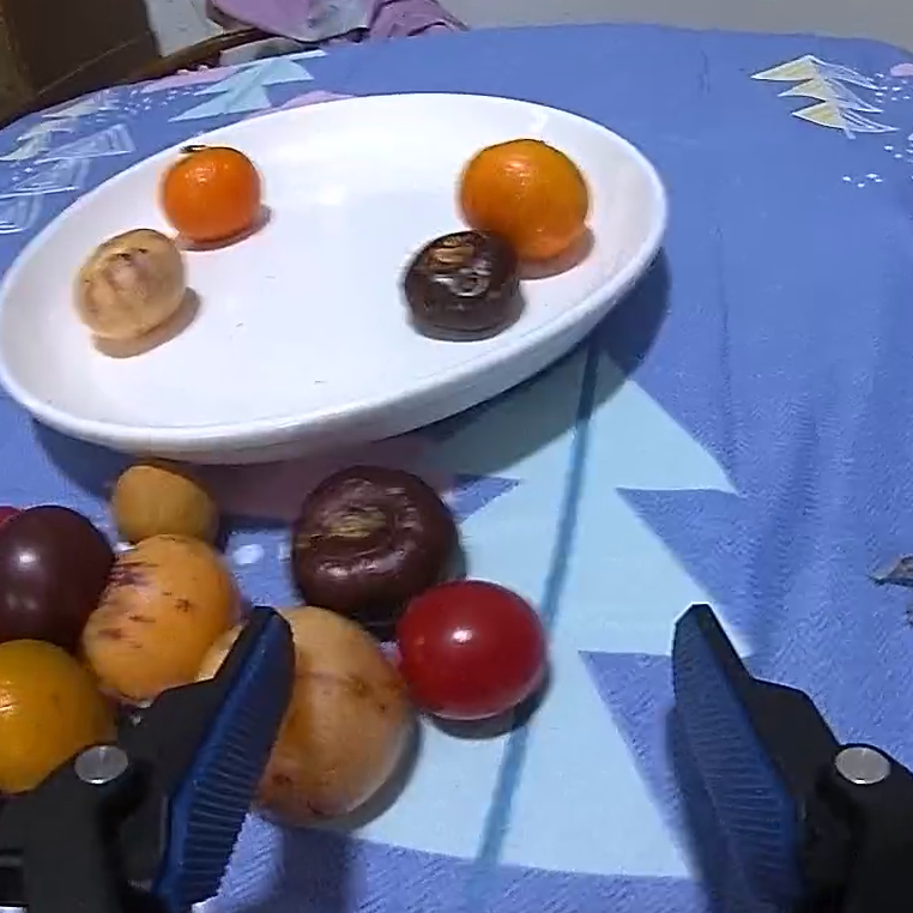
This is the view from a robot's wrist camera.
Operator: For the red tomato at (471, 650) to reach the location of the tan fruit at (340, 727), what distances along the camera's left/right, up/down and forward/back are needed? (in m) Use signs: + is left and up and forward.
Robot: (+0.023, -0.011, -0.015)
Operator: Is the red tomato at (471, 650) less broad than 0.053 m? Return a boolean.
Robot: true
